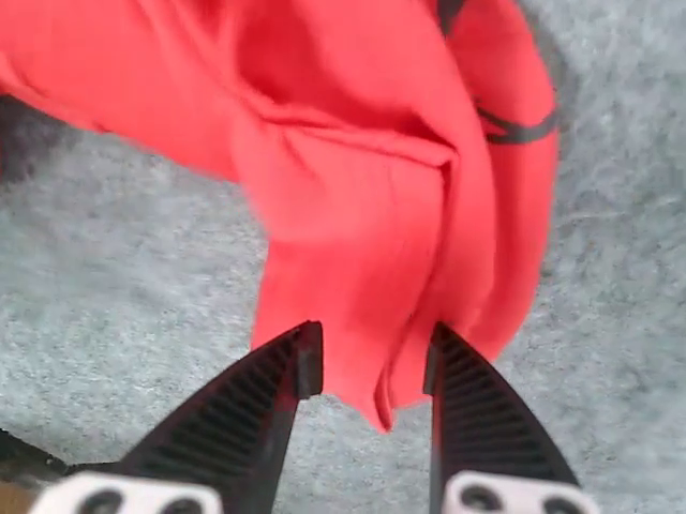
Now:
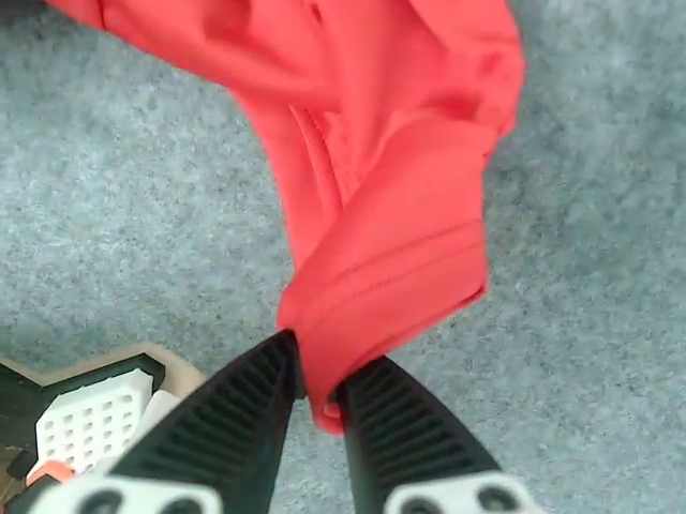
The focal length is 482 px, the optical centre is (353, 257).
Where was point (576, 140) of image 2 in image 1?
[653, 397]
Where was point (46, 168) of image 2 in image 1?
[86, 322]
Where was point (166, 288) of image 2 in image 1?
hidden
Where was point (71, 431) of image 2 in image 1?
out of view
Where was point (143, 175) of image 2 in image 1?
[186, 344]
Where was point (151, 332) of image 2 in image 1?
hidden
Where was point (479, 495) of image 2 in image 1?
on the gripper
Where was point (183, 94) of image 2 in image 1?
[240, 289]
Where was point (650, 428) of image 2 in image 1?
out of view
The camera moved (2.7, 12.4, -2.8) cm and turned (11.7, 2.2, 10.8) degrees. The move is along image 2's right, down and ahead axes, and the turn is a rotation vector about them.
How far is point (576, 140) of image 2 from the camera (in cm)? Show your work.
Same point in image 1: (653, 397)
Lens distortion: small
With the camera's turn undone = (653, 397) rotated by (-11.7, -2.2, -10.8) degrees = (679, 444)
Shift in y = 444 − 140 = 304 px
Pixels from centre = 444 − 257 = 187 px
Depth = (focal length × move down − pixels from centre × move ahead) / shift = (482 × 12.4 − 187 × (-2.8)) / 304 = (5976.8 − (-523.6)) / 304 = 6500.4 / 304 = 21.4 cm
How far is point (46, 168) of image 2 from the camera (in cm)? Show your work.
Same point in image 1: (86, 322)
Lens distortion: small
With the camera's turn undone = (86, 322) rotated by (-11.7, -2.2, -10.8) degrees = (72, 485)
Shift in y = 485 − 168 = 317 px
Pixels from centre = 485 − 257 = 228 px
Depth = (focal length × move down − pixels from centre × move ahead) / shift = (482 × 12.4 − 228 × (-2.8)) / 317 = (5976.8 − (-638.4)) / 317 = 6615.2 / 317 = 20.9 cm
